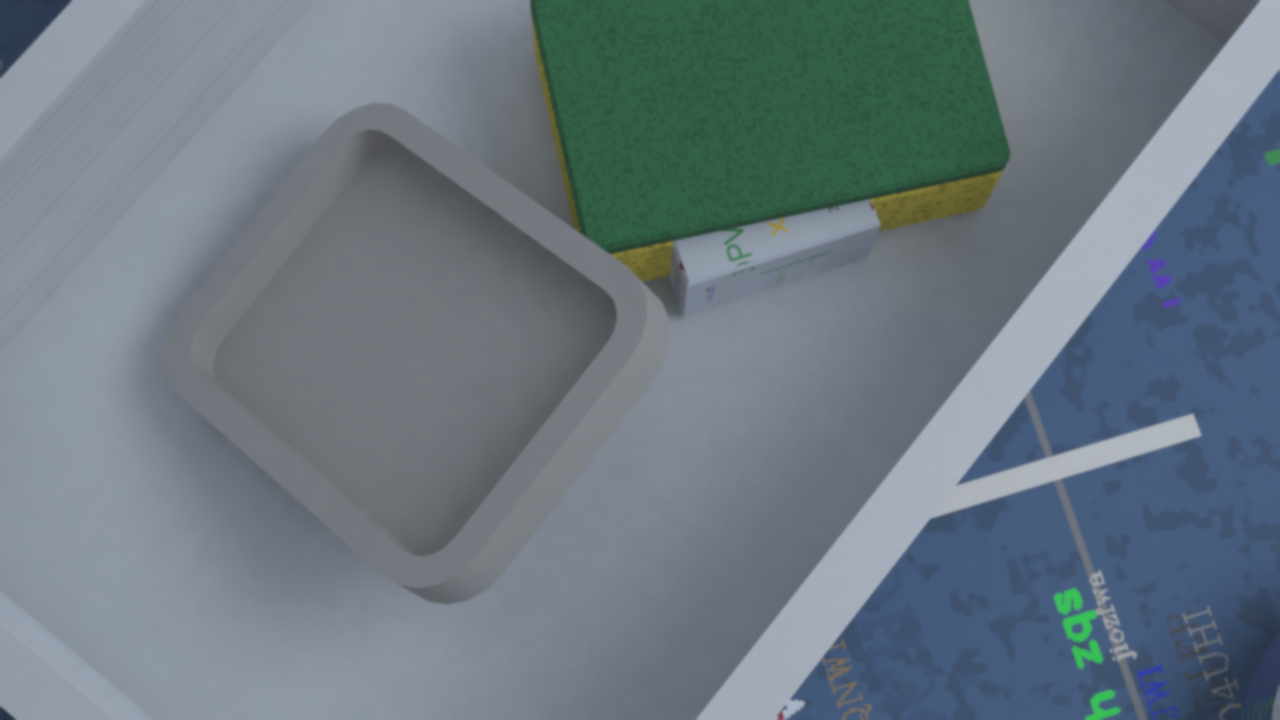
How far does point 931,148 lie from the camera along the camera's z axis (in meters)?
0.492

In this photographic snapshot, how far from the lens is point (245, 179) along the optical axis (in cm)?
52.5

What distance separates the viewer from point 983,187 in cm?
50.5

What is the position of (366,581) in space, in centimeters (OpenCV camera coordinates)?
(-6.1, 4.9, 50.3)

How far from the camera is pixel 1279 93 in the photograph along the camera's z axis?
53.5 centimetres

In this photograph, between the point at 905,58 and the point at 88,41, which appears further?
the point at 905,58

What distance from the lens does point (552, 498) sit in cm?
46.0

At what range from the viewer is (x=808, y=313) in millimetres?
518

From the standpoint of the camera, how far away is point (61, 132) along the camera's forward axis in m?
0.466

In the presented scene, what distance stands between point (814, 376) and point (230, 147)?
14.6 centimetres

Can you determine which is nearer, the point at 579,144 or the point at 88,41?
the point at 88,41

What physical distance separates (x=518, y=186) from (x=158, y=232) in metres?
0.084

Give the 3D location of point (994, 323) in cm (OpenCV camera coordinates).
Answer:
(8.1, -0.8, 51.8)

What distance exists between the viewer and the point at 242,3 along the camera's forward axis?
1.642ft

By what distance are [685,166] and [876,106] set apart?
0.145 ft

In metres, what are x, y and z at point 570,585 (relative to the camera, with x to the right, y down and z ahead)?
(-0.015, 0.050, 0.503)

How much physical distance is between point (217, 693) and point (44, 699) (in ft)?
0.246

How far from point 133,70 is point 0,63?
0.244 ft

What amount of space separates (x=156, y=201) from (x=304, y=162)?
0.135ft

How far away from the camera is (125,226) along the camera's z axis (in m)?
0.522
